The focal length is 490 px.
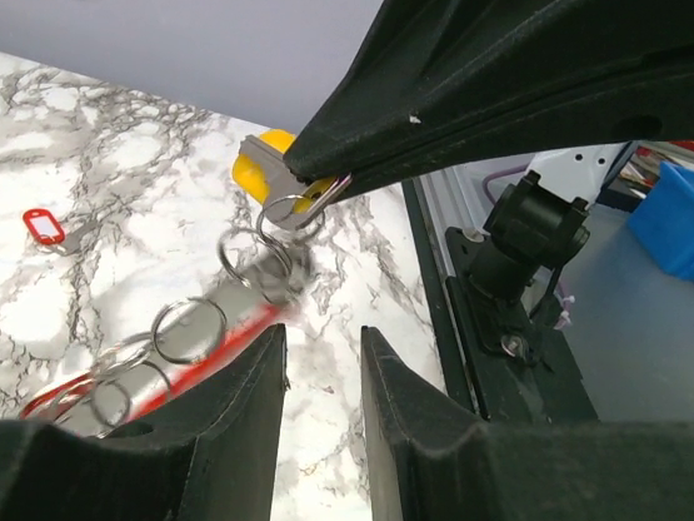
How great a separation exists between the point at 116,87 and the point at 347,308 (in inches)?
17.09

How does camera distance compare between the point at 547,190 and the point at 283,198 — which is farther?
the point at 547,190

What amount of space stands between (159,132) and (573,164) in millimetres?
455

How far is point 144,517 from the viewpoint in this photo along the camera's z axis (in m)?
0.050

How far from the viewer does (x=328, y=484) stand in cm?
33.0

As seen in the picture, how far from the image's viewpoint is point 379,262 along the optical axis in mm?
536

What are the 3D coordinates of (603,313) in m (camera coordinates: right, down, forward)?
(0.317, 0.066, 0.602)

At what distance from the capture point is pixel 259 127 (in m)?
0.676

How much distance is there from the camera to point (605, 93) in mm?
97

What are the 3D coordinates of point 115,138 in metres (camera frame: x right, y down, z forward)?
(-0.259, -0.136, 0.547)

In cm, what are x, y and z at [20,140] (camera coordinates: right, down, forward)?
(-33.1, -12.1, 49.2)

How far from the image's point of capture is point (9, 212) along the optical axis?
16.41 inches

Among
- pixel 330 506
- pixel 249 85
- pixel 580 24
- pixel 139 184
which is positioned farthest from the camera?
pixel 249 85

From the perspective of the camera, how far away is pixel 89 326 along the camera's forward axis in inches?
14.20

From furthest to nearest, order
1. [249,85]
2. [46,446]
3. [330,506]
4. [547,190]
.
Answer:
[249,85]
[547,190]
[330,506]
[46,446]

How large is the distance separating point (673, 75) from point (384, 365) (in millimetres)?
79

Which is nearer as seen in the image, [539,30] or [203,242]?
[539,30]

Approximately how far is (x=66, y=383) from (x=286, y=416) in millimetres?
151

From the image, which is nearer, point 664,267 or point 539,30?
point 539,30

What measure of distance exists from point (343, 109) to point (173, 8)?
60.9 cm

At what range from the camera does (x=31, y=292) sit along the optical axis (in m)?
0.366

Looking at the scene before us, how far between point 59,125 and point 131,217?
0.549ft

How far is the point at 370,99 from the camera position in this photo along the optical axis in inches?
4.84
